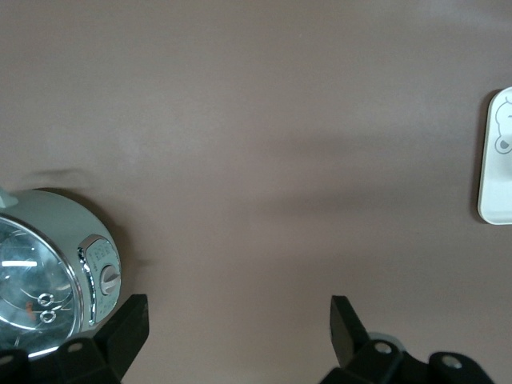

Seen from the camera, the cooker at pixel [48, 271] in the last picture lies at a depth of 44.3cm.
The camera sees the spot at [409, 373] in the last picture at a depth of 10.1cm.
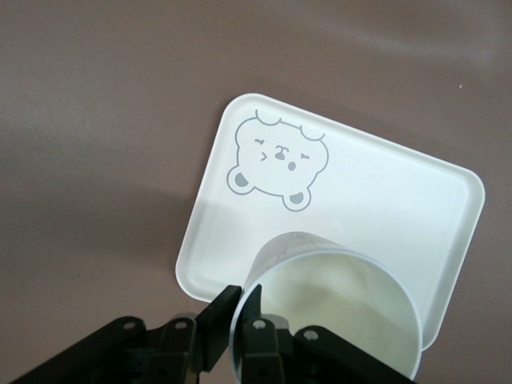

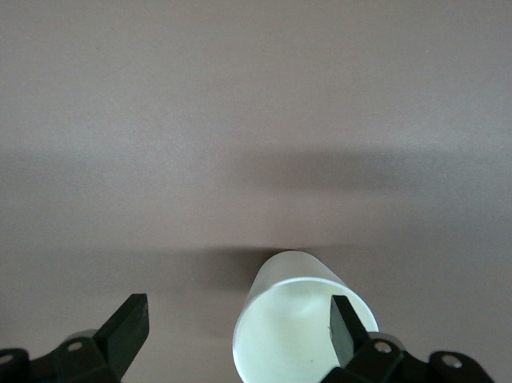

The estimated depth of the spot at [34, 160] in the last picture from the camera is 23.1cm.
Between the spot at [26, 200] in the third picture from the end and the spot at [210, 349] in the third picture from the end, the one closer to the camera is the spot at [26, 200] in the third picture from the end.
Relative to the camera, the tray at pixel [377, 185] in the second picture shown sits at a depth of 34.4cm.
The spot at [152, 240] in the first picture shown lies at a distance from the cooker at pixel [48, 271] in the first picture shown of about 14.9cm.
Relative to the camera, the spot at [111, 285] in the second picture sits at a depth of 32.4cm.
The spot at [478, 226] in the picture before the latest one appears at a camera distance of 36.4cm.
